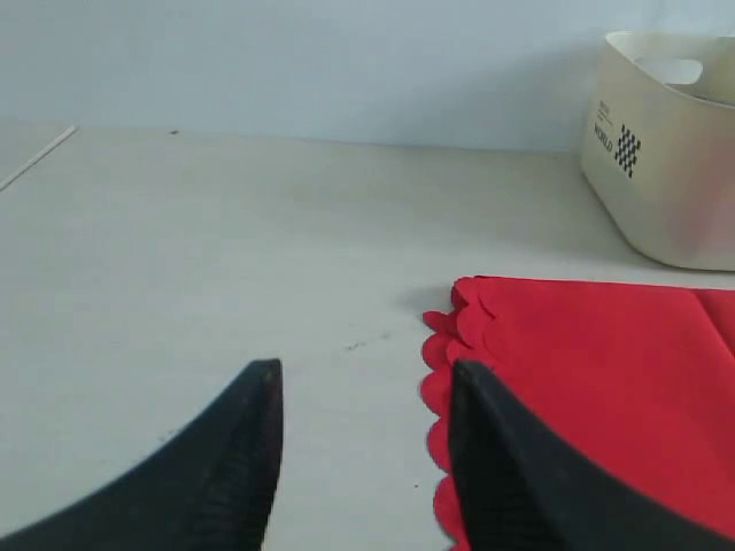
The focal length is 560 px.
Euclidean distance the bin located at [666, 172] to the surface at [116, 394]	43.2 cm
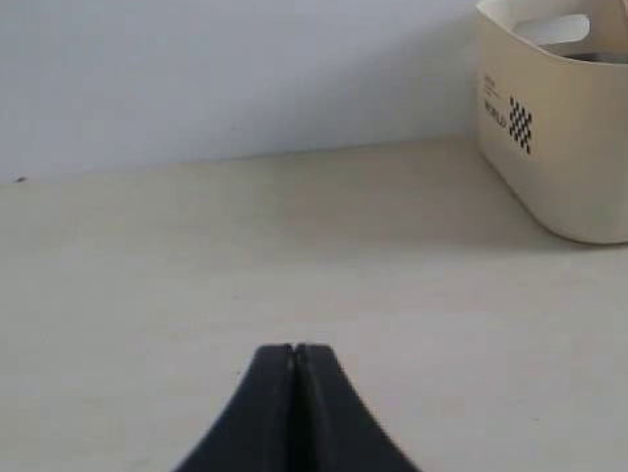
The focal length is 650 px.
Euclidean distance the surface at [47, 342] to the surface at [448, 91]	45.5 cm
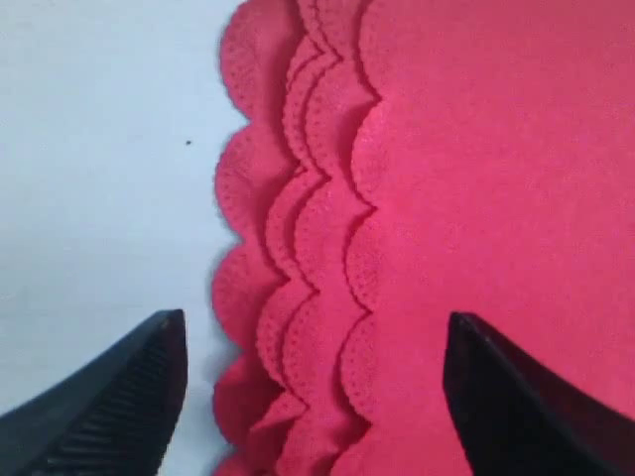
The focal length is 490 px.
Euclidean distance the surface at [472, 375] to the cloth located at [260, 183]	8.6 cm
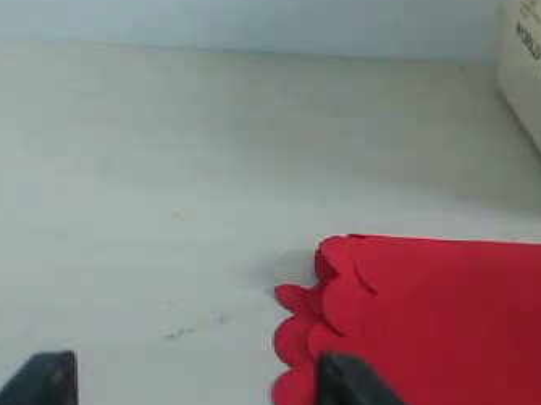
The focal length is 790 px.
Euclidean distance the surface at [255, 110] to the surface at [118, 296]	23.2 cm
